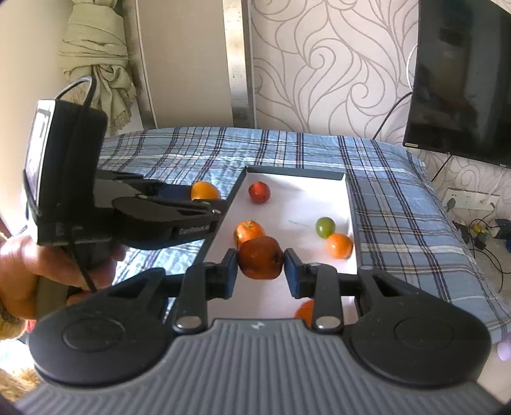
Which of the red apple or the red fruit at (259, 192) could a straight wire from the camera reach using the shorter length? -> The red apple
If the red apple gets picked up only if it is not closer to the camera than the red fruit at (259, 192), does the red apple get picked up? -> No
